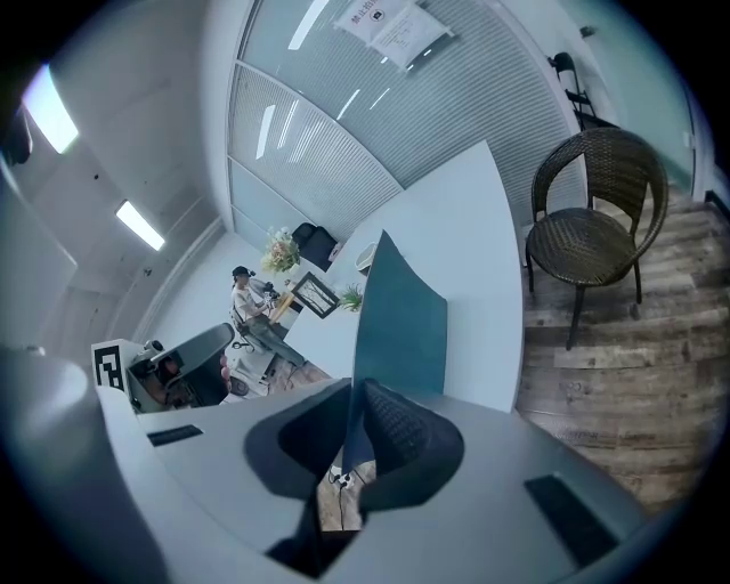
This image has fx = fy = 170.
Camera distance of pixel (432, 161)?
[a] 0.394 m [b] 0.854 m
b
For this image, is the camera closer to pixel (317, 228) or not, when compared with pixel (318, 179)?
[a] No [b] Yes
a
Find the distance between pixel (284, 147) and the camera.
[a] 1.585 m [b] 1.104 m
b
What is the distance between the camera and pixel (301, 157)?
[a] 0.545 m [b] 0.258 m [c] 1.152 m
c
